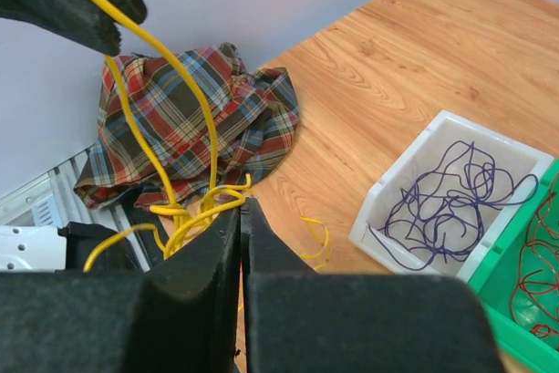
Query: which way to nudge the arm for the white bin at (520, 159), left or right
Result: right
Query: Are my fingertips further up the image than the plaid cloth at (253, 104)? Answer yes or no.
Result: no
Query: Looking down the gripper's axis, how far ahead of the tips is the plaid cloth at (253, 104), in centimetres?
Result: 30.8
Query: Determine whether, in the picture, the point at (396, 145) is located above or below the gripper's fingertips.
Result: above
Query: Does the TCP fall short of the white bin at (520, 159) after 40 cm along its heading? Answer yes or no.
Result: no
